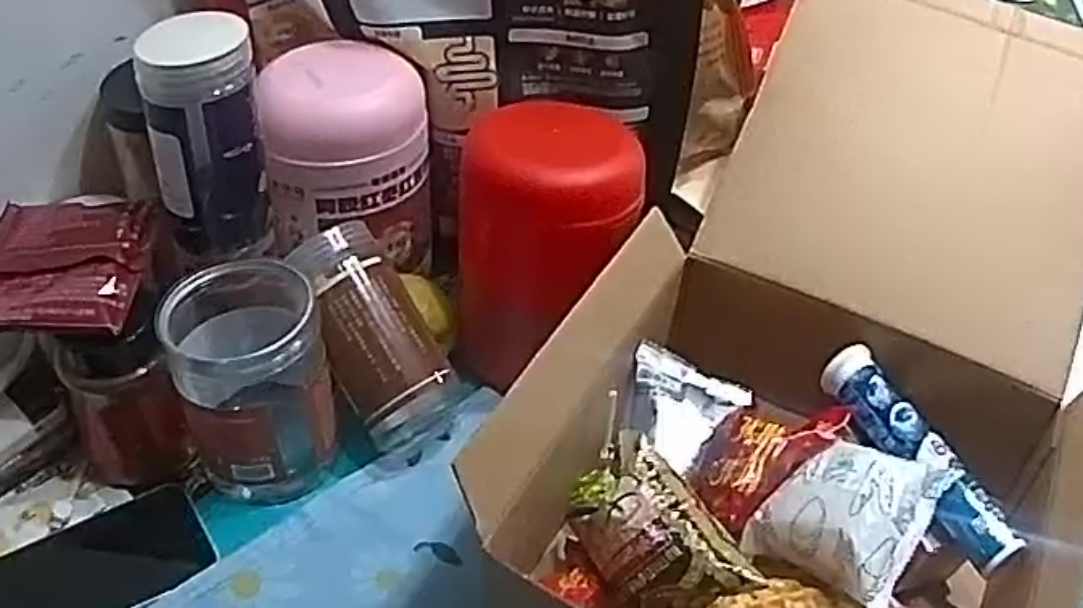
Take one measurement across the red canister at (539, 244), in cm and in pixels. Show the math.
Physical size ≈ 8.9 cm
Edges: (459, 244), (620, 244)
Size in pixels = 620 − 459 = 161 px
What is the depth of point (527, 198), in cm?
49.5
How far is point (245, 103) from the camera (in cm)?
46.1
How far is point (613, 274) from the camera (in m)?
0.490
